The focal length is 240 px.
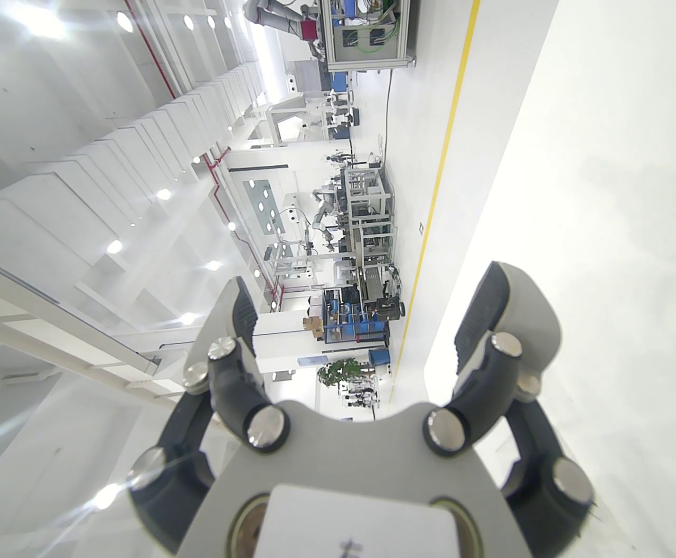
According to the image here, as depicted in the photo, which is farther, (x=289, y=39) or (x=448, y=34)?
(x=289, y=39)

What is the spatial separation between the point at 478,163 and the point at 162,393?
7.62m

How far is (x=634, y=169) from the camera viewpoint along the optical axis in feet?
0.61

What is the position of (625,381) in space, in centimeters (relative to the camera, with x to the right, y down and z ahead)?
(23.1, 10.4, 20.3)

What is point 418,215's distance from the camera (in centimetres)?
290.0

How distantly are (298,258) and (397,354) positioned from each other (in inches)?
116.97

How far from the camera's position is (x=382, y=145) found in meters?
4.63

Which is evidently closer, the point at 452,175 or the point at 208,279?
the point at 452,175

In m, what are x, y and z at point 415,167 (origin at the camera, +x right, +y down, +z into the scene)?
(0.692, -1.126, 2.818)

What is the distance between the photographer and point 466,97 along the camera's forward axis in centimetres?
162.8

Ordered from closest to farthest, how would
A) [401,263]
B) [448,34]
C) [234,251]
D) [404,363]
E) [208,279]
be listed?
[448,34] → [401,263] → [404,363] → [208,279] → [234,251]

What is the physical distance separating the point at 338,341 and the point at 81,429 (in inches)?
194.33

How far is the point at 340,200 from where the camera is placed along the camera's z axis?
4.37m

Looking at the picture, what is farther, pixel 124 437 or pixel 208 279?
pixel 208 279

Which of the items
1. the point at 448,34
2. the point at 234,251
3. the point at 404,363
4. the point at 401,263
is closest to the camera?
the point at 448,34

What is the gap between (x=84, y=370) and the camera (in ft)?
14.04

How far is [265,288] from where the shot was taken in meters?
9.36

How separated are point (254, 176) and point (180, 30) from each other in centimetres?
399.9

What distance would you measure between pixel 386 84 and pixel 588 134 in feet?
14.98

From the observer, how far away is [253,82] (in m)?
8.15

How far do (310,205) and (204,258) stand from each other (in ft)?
13.05

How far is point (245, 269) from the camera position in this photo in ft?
27.45

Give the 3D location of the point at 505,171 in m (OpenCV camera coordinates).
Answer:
(0.206, -0.124, 0.328)
